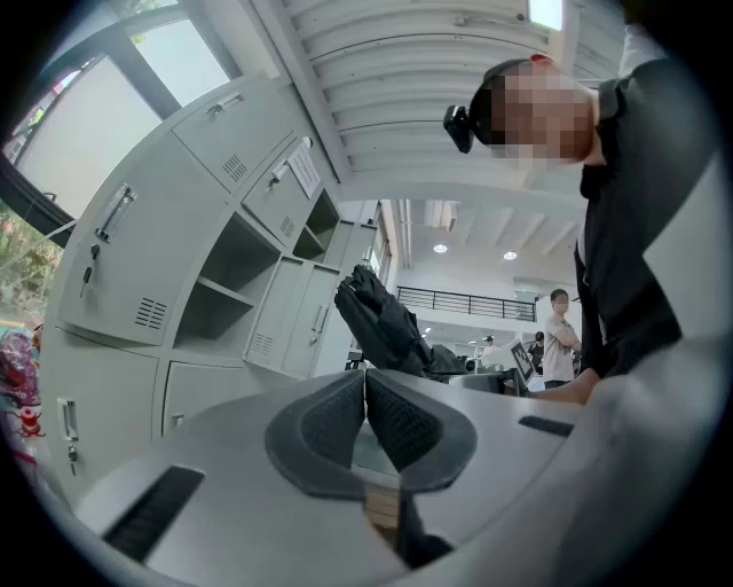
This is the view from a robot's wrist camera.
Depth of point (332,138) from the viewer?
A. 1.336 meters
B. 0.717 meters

A

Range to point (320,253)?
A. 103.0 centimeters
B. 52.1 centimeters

A

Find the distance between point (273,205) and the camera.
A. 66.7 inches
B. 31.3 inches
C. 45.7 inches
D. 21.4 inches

D

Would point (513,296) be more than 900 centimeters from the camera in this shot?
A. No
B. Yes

A

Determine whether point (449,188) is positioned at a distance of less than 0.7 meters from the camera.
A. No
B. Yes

A

